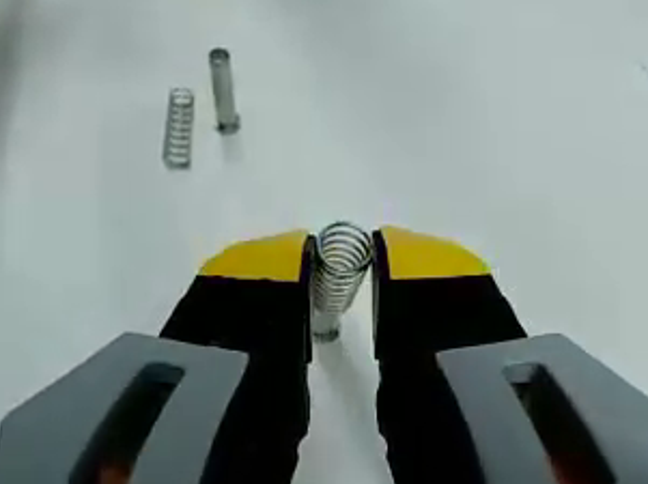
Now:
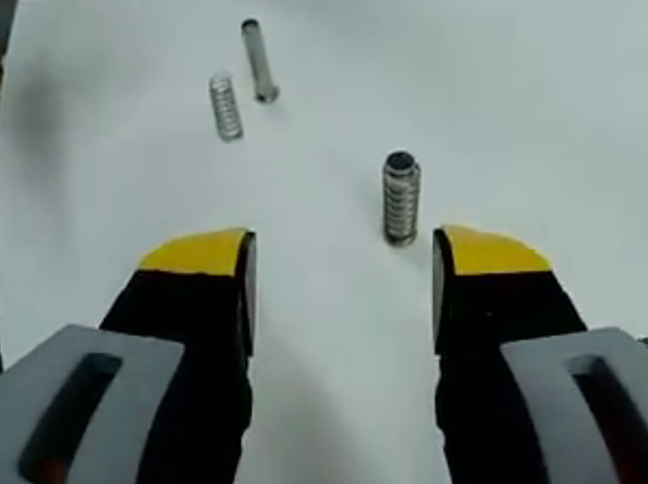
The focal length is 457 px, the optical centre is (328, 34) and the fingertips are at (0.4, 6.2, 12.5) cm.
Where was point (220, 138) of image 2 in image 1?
[165, 164]
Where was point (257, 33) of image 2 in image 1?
[225, 65]
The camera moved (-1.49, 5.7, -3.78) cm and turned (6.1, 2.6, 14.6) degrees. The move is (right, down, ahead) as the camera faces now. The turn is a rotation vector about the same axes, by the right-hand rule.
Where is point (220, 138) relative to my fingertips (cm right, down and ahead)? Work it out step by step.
In image 1: (165, 164)
Lens distortion: noticeable, but triangulation still works here
Without the rotation = (165, 164) rotated by (-6.1, -2.6, -14.6) degrees = (181, 263)
Shift in y = 263 - 138 = 125 px
Pixels from centre = 263 - 34 = 229 px
Depth = (focal length * move down - pixels from centre * move ahead) / shift = (457 * 5.7 - 229 * (-3.78)) / 125 = (2604.9 - (-865.62)) / 125 = 3470.52 / 125 = 27.8 cm
Right of the camera ≈ -6.8 cm
Down from the camera ≈ 6.6 cm
From the fingertips = (right, down, depth) - fingertips = (-6.8, 6.6, 27.8) - (0.4, 6.2, 12.5) = (-7.2, 0.4, 15.3) cm
If I closed now, would that point be between the fingertips? no
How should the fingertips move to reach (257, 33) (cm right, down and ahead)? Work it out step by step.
In image 1: (225, 65)
Lens distortion: small
Without the rotation = (225, 65) rotated by (-6.1, -2.6, -14.6) degrees = (219, 143)
Shift in y = 143 - 33 = 110 px
Pixels from centre = 143 - 34 = 109 px
Depth = (focal length * move down - pixels from centre * move ahead) / shift = (457 * 5.7 - 109 * (-3.78)) / 110 = (2604.9 - (-412.02)) / 110 = 3016.92 / 110 = 27.4 cm
Right of the camera = (x - centre x) * depth / focal length = (257 - 328) * 27.4 / 457 = -4.3 cm
Down from the camera = (y - centre y) * depth / focal length = (33 - 34) * 27.4 / 457 = -0.1 cm
From the fingertips = (right, down, depth) - fingertips = (-4.3, -0.1, 27.4) - (0.4, 6.2, 12.5) = (-4.7, -6.3, 14.9) cm
If I closed now, would that point be between the fingertips? no
